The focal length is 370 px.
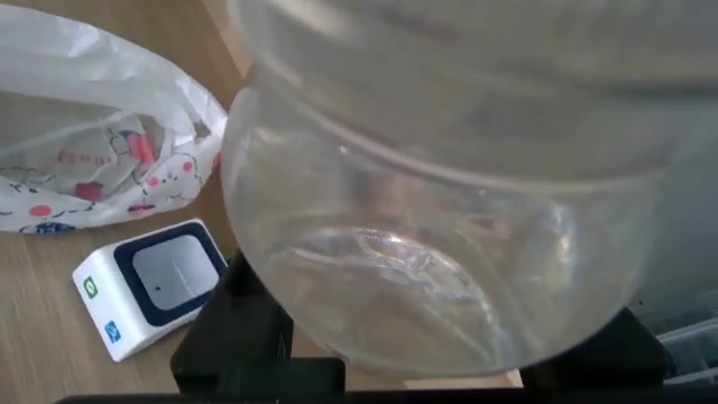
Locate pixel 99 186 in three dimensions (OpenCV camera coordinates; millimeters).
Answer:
(-293, -16, 411)

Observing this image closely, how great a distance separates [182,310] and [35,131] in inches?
10.23

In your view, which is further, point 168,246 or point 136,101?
point 136,101

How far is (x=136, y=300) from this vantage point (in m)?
0.327

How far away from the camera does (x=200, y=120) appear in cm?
51.5

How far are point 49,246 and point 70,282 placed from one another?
4.1 cm

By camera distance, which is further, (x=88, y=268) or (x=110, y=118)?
(x=110, y=118)

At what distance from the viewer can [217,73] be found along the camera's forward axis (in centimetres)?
72.1

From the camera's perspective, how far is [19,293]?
31.7 centimetres

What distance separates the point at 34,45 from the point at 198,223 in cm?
25.5

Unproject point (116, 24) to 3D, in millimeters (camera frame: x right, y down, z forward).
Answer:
(-384, -281, 576)

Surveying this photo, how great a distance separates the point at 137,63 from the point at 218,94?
23.6 cm

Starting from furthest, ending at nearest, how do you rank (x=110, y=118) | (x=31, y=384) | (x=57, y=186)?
(x=110, y=118) > (x=57, y=186) > (x=31, y=384)

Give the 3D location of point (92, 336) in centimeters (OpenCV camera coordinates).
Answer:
(-24.7, 12.6, 33.7)

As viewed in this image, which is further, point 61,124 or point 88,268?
point 61,124

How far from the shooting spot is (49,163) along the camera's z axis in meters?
0.390

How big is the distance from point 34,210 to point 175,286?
0.132 metres

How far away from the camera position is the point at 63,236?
363 mm

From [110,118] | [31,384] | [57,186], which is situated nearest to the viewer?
[31,384]

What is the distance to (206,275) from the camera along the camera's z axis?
1.250ft

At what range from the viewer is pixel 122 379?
33.7 cm

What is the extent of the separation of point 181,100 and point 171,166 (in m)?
0.125

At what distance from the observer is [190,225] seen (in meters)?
0.394
